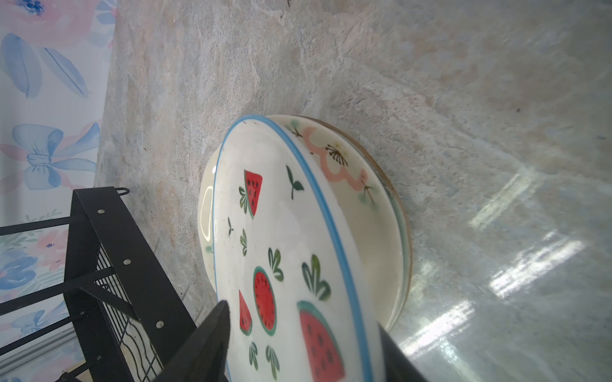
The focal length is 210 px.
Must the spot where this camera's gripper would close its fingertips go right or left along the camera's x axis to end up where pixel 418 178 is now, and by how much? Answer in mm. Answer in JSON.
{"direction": "right", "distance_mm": 90}

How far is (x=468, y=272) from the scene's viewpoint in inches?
5.44

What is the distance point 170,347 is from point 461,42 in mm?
370

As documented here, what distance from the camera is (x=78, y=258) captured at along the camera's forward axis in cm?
38.7

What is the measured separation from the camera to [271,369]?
12.7 cm

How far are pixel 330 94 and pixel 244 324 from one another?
17.9cm

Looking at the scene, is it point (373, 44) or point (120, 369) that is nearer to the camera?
point (373, 44)

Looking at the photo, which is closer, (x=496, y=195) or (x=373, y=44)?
(x=496, y=195)

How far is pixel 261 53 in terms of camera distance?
20.4 centimetres

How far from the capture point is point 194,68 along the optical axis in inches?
10.15

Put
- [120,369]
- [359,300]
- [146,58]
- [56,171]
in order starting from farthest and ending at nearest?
[56,171] > [120,369] > [146,58] > [359,300]

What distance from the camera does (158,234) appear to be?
34.8cm

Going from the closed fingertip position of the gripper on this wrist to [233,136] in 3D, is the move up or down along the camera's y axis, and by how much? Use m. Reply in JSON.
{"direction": "up", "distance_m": 0.086}

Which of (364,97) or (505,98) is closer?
(505,98)

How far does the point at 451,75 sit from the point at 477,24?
26 millimetres

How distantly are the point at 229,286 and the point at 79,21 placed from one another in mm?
470

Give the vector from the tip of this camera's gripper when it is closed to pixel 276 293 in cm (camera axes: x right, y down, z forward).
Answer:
(-0.6, 0.5, 3.0)

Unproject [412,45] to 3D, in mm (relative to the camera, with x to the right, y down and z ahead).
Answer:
(81, -90, 140)

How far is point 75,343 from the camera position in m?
0.754

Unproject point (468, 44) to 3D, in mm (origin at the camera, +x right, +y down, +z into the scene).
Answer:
(106, -81, 126)

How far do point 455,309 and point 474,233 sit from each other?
0.168 ft

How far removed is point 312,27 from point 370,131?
0.310 feet

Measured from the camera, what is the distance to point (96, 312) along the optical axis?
45.3 cm

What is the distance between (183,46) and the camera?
0.867 feet

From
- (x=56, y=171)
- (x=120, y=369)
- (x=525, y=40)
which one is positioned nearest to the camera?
(x=525, y=40)

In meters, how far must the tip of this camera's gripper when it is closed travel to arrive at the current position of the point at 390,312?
0.084

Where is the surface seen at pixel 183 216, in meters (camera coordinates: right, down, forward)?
(-0.151, 0.034, 0.305)
